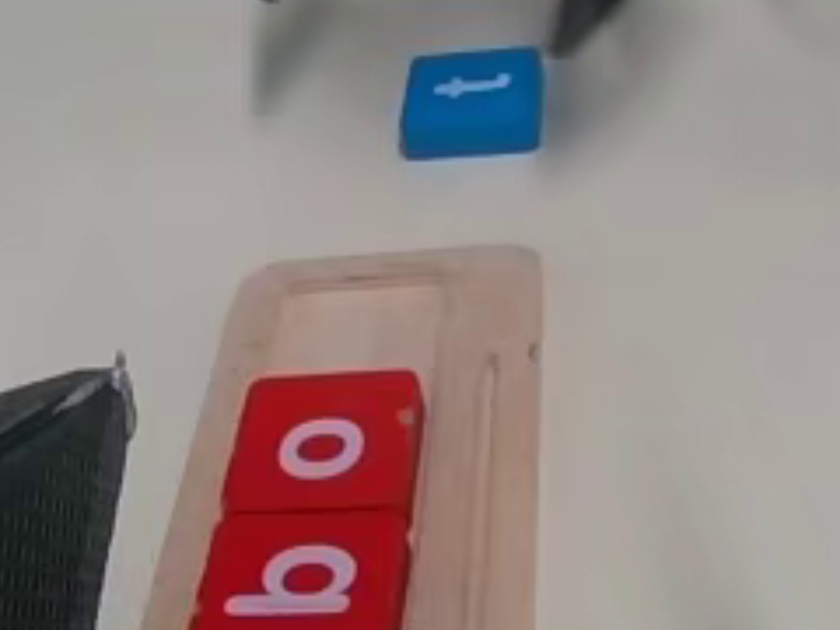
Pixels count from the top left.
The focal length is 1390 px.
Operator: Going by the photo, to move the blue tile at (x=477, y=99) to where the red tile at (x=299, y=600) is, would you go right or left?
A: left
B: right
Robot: A
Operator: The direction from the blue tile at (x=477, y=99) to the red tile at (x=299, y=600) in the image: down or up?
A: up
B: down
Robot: B
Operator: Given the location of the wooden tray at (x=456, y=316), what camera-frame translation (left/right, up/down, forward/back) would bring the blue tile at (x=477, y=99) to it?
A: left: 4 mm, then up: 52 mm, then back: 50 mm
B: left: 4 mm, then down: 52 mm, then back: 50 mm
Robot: B
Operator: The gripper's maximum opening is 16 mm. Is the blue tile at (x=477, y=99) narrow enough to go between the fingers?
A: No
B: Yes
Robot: A
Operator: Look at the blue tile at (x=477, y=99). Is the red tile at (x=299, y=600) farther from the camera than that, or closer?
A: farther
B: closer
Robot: B
